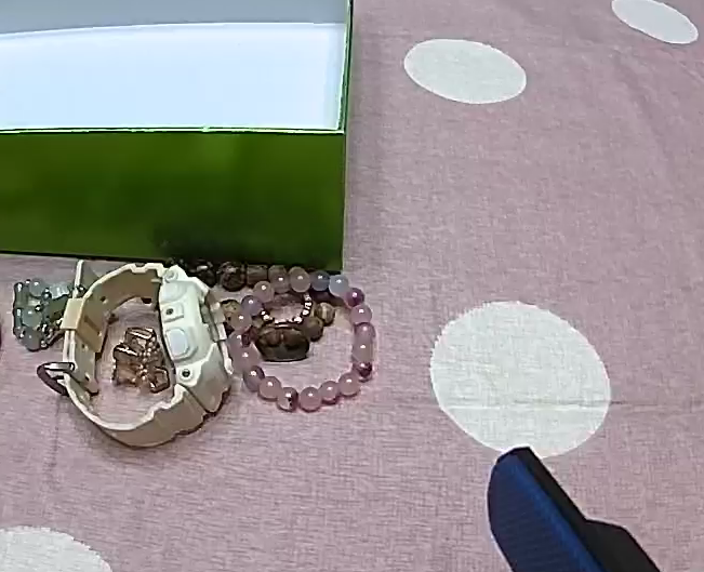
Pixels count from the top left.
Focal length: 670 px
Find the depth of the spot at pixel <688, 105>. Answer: I'd say 36.9cm.
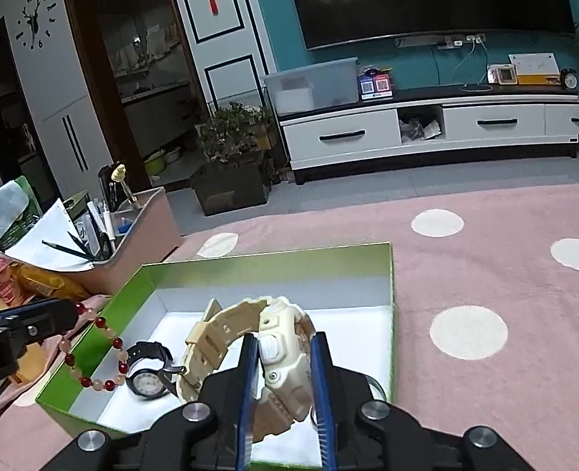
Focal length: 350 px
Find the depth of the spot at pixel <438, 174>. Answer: I'd say 167.8cm.
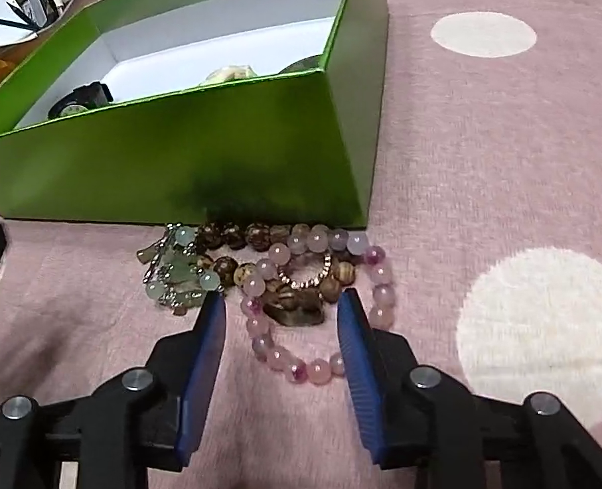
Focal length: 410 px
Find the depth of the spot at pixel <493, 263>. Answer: I'd say 13.8cm.
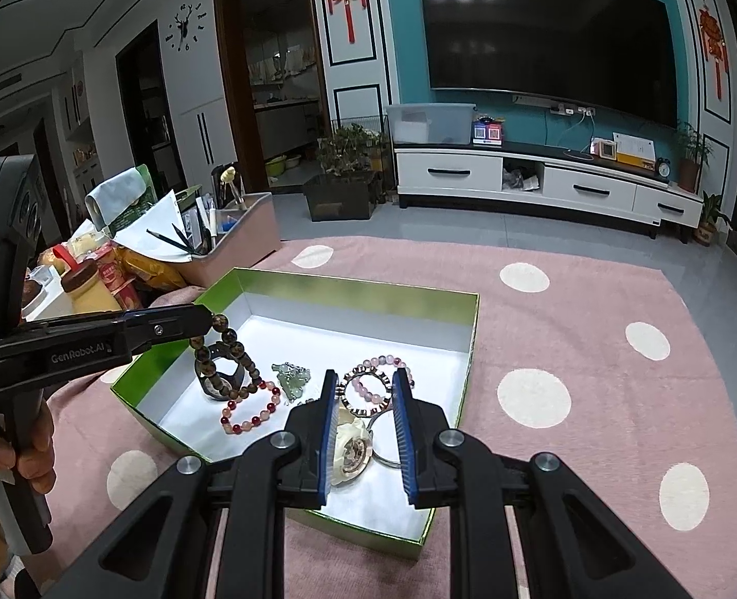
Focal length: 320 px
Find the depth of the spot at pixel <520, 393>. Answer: I'd say 25.4cm.
